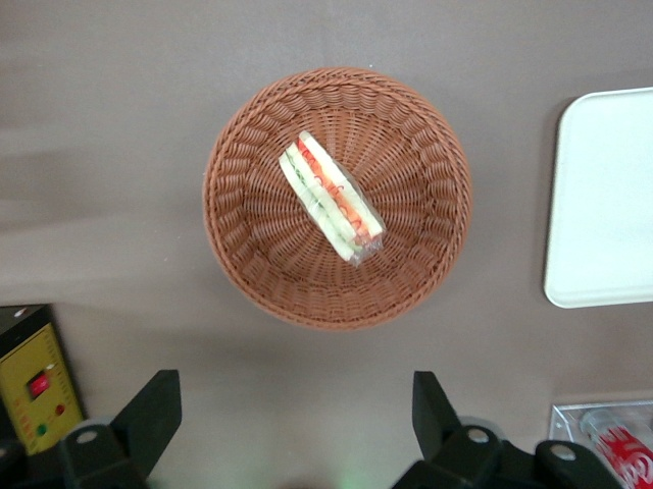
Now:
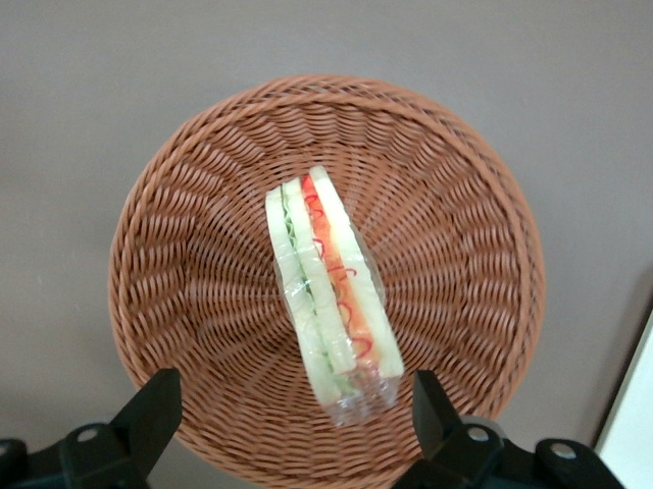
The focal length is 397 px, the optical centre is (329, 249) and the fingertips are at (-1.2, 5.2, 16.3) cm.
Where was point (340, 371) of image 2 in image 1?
[349, 240]
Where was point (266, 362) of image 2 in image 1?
[316, 261]
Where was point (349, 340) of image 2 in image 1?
[349, 223]
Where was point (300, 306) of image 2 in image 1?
[319, 215]
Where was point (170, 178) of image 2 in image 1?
[221, 171]
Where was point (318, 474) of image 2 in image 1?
[368, 314]
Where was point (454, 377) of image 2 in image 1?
[434, 231]
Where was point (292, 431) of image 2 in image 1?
[346, 297]
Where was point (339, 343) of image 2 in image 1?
[344, 227]
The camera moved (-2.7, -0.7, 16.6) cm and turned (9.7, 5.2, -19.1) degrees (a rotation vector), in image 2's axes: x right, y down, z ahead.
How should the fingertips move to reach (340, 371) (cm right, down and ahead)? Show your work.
Match in image 1: (349, 240)
Lens distortion: small
Corrected for the turn = (349, 240) rotated by (-9.7, -5.2, 19.1) degrees = (304, 308)
Parallax in y = 308 - 371 = -63 px
Pixels from centre = 308 - 249 = 59 px
Depth = (focal length * move down - pixels from centre * move ahead) / parallax = (397 * (-0.7) - 59 * 16.6) / (-63) = (-277.9 - 979.4) / (-63) = -1257.3 / (-63) = 20.0 cm
Right of the camera = (x - centre x) * depth / focal length = (340 - 329) * 20.0 / 397 = 0.6 cm
Down from the camera = (y - centre y) * depth / focal length = (371 - 249) * 20.0 / 397 = 6.1 cm
Offset = (right, down, depth) - fingertips = (0.6, 6.1, 20.0) - (-1.2, 5.2, 16.3) = (1.8, 0.9, 3.7) cm
Between the fingers? no
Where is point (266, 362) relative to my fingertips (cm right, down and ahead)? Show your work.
Match in image 1: (316, 261)
Lens distortion: small
Corrected for the turn = (316, 261) rotated by (-9.7, -5.2, 19.1) degrees = (265, 317)
Parallax in y = 317 - 362 = -45 px
Pixels from centre = 317 - 249 = 68 px
Depth = (focal length * move down - pixels from centre * move ahead) / parallax = (397 * (-0.7) - 68 * 16.6) / (-45) = (-277.9 - 1128.8) / (-45) = -1406.7 / (-45) = 31.3 cm
Right of the camera = (x - centre x) * depth / focal length = (266 - 329) * 31.3 / 397 = -5.0 cm
Down from the camera = (y - centre y) * depth / focal length = (362 - 249) * 31.3 / 397 = 8.9 cm
Offset = (right, down, depth) - fingertips = (-5.0, 8.9, 31.3) - (-1.2, 5.2, 16.3) = (-3.8, 3.7, 15.0) cm
Between the fingers? no
